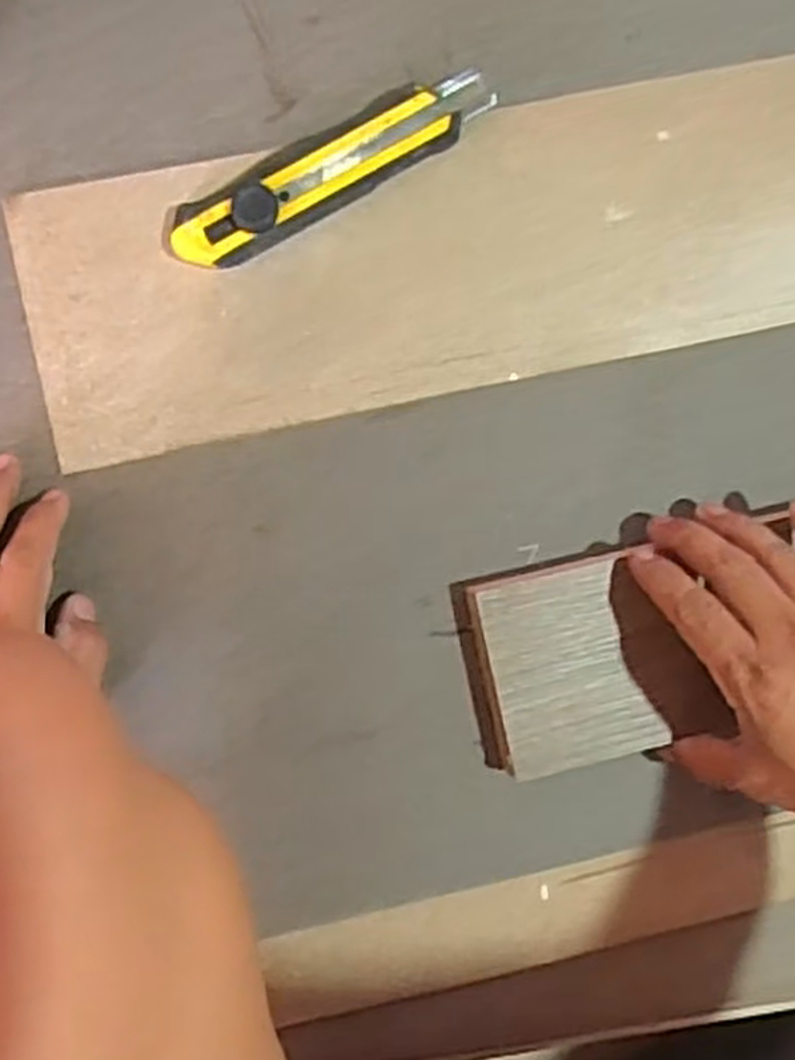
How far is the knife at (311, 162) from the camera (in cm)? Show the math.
Opposite edges: (170, 256), (484, 80)
Physical size across the view ≈ 16.6 cm
Size in the image = sqrt((484 - 170)^2 + (256 - 80)^2) = 360 px
Focal length ≈ 980 px
Depth = focal length * physical size / size in the image = 980 * 16.6 / 360 = 45.2 cm
